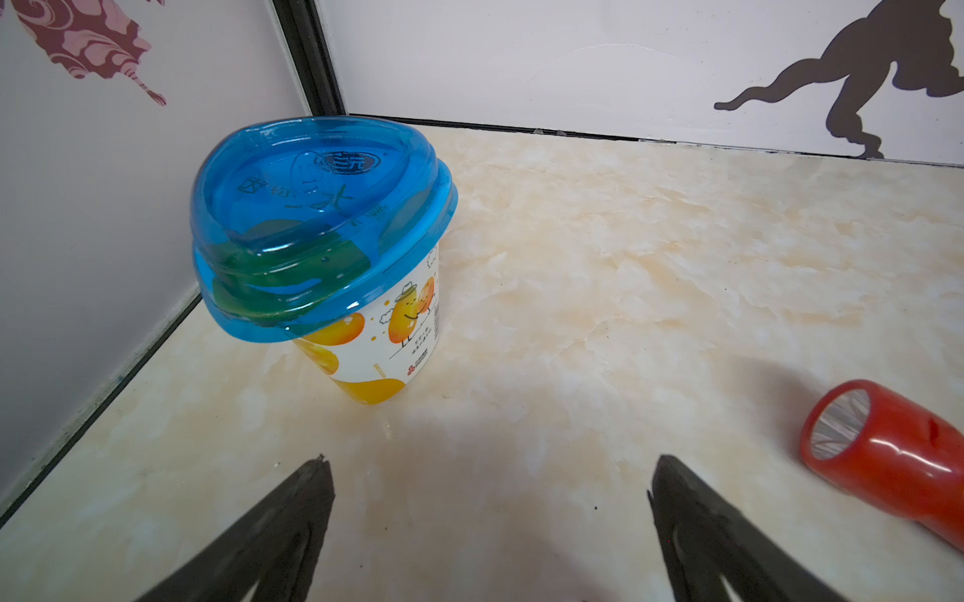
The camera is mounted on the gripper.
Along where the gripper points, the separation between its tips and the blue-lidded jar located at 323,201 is 5 centimetres.
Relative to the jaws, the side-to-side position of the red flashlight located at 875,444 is 15 centimetres right.
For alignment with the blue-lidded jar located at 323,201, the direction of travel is left.
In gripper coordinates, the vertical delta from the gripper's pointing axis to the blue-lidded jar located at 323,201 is 6 centimetres up.
